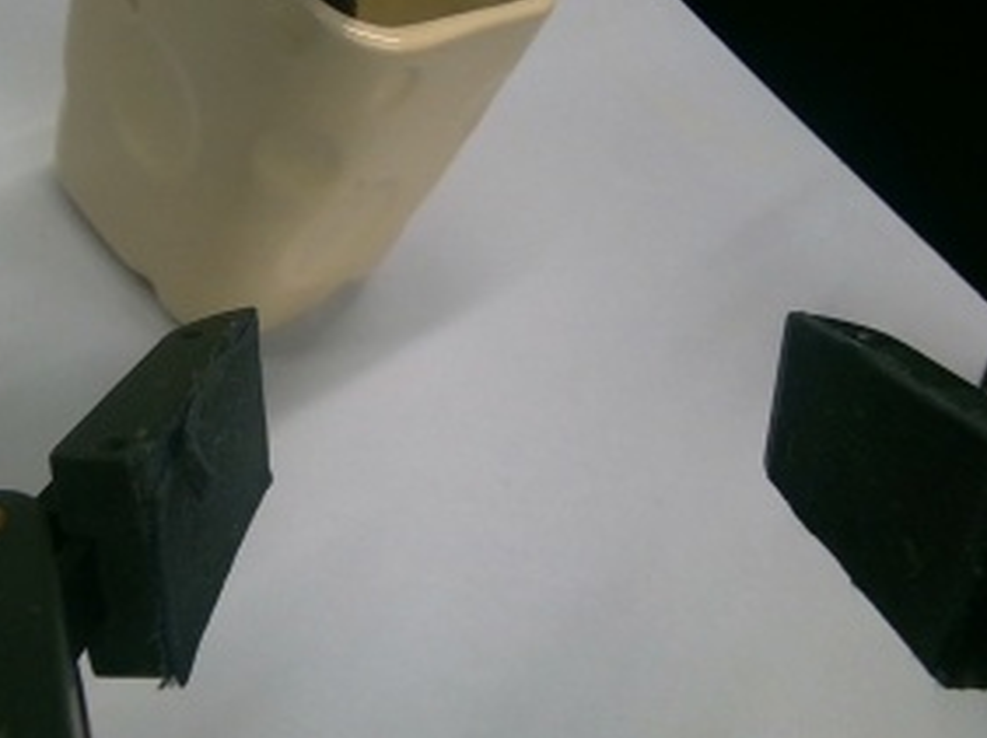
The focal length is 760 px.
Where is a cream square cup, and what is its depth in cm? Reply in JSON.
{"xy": [267, 113], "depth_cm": 14.8}
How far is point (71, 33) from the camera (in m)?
0.175
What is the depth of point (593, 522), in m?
0.244
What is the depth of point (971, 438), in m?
0.071
